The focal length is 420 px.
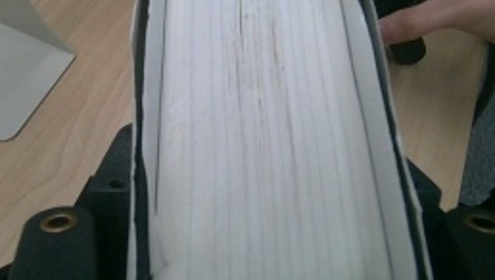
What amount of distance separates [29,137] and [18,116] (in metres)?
0.018

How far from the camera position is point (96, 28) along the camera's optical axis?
0.317 meters

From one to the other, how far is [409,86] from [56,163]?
268mm

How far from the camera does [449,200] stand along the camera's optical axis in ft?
0.994

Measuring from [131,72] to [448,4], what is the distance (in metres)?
0.209

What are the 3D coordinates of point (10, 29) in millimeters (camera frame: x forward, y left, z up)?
(301, 183, 85)

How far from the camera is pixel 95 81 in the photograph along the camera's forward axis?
297mm

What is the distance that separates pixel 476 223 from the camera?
73 millimetres

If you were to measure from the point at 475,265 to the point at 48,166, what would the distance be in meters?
0.260

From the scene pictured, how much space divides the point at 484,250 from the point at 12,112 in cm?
29.0

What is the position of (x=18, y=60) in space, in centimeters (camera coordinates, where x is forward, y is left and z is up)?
(29.1, 17.1, 5.9)

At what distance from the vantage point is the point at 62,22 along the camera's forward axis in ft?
1.029

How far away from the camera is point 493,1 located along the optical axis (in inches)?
9.39

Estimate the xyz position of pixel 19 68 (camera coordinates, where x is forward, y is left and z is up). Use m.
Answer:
(0.288, 0.168, 0.053)

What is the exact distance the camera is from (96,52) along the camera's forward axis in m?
0.308

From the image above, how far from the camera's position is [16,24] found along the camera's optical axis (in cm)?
29.3

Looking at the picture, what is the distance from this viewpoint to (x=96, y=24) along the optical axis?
1.045 feet
